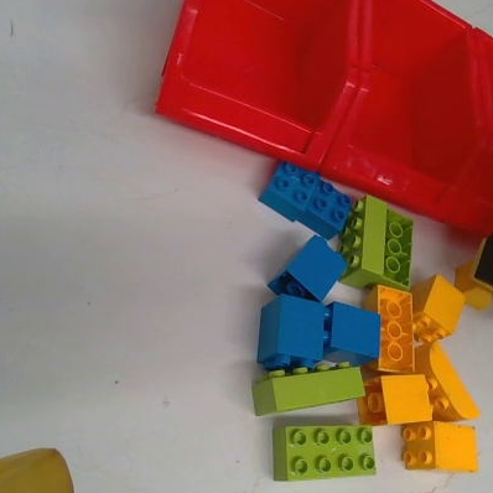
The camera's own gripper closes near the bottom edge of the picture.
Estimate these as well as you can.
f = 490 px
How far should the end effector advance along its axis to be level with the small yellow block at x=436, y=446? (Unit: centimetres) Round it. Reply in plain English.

Only counting the approach direction, the small yellow block at x=436, y=446 is forward of the fingertip plane by 18cm.

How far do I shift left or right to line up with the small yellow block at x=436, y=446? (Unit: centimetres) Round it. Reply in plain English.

The left-right offset of the small yellow block at x=436, y=446 with respect to the end effector is 9cm right.

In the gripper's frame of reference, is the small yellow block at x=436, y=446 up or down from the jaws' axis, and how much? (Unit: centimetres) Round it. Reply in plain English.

The TCP, moving up or down in the gripper's own frame to center on the small yellow block at x=436, y=446, needs to go 16cm down.

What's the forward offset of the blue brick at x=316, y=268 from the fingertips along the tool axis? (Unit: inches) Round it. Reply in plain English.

To be level with the blue brick at x=316, y=268, the gripper must still advance 9in.

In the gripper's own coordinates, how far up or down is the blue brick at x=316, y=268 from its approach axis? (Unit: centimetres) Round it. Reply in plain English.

In the gripper's frame, the vertical correction needed to align with the blue brick at x=316, y=268 is 5cm down.

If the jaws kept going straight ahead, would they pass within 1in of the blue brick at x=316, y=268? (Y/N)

N

